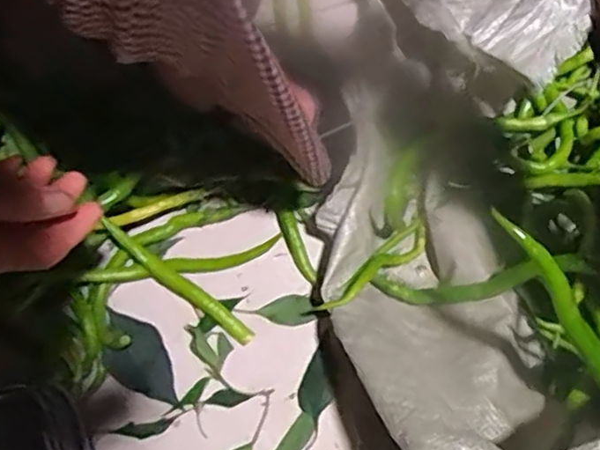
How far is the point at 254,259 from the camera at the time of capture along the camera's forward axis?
600 mm

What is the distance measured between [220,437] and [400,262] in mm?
207

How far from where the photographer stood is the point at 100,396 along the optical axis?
1.926 ft

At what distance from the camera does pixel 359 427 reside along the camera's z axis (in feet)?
1.742

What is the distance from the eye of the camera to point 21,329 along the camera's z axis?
1.958 ft

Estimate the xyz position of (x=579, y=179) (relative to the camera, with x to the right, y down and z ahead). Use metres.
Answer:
(0.243, -0.040, 0.521)

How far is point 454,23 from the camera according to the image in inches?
21.68

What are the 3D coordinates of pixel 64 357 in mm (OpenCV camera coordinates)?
(-188, 110, 593)

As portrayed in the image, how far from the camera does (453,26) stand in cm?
55.1

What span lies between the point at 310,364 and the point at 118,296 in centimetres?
18.0

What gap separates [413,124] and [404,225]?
106 millimetres

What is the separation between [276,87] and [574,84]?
0.371 m

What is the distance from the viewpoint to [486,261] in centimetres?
52.8

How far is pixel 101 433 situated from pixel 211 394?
90mm

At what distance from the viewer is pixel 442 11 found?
0.554 m

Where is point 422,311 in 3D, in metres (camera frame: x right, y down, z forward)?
(0.105, 0.071, 0.529)

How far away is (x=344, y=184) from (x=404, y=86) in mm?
153

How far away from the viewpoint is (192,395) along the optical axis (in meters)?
0.573
